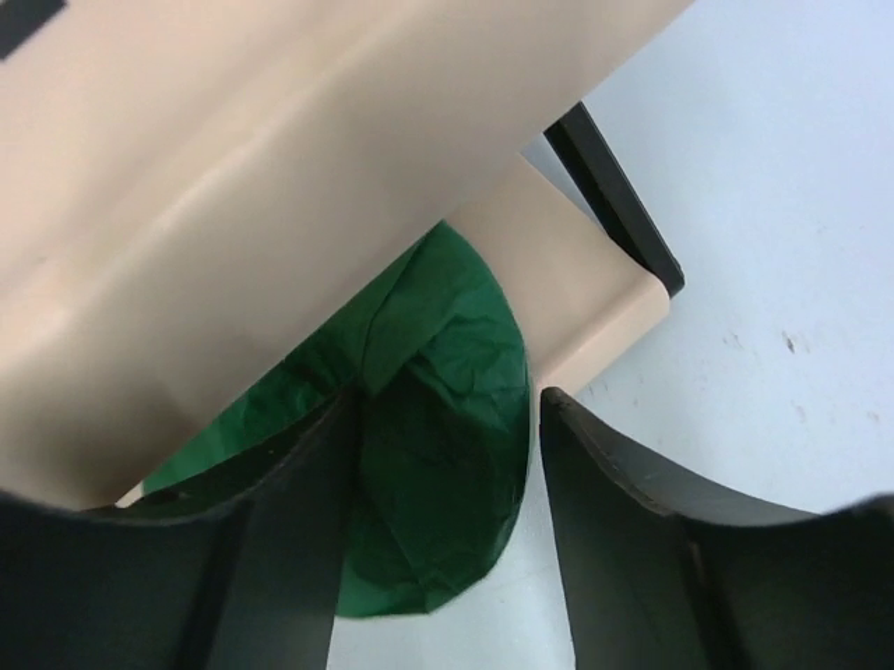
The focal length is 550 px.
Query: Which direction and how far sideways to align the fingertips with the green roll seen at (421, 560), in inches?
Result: left 0.2 inches
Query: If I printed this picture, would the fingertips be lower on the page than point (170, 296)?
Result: yes
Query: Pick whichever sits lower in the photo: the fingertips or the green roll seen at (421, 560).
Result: the green roll seen at (421, 560)
